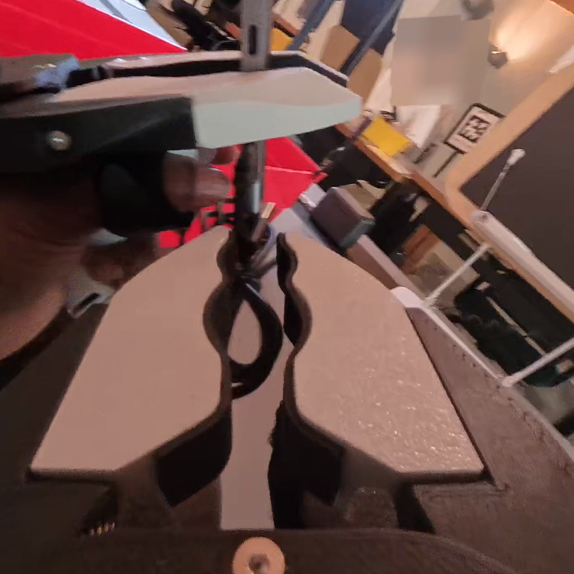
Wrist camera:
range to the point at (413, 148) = 104.3 in
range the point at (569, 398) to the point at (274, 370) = 169.9 in
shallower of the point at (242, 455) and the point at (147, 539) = the point at (147, 539)
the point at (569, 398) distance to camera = 153.3 in
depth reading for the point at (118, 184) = 5.0 in
